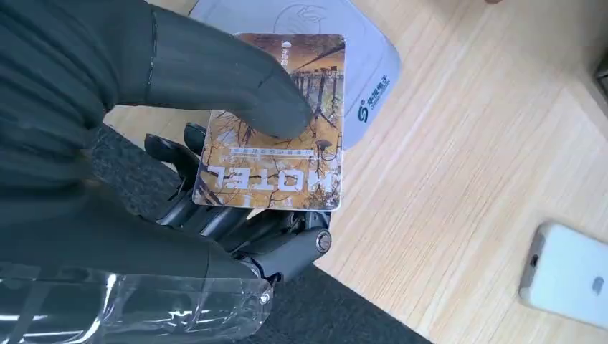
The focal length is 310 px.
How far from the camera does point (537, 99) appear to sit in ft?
0.850

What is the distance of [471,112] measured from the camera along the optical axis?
24.0 cm

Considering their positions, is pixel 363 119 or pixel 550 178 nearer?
pixel 363 119

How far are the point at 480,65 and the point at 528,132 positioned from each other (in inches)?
2.89

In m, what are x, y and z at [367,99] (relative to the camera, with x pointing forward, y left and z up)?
(0.187, -0.038, 0.045)

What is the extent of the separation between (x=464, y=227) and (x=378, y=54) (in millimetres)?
151

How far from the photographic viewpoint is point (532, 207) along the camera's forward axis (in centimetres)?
26.4

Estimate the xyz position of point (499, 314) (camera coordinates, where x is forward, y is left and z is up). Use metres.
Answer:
(0.259, -0.164, -0.118)

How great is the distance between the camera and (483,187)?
0.247 metres

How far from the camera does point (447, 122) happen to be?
0.233 meters

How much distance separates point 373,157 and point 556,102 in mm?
185

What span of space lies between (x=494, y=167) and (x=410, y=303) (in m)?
0.128

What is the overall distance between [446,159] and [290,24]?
15.0 centimetres

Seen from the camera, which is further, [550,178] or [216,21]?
[550,178]

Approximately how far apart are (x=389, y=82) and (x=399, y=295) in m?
0.152

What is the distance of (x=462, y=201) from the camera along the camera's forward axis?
241 mm

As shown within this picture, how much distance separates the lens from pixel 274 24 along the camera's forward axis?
0.170 m

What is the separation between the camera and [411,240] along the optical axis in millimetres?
229

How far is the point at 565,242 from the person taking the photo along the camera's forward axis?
26.3cm

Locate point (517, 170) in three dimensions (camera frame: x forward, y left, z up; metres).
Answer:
(0.257, -0.178, 0.003)

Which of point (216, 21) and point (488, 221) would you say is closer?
point (216, 21)
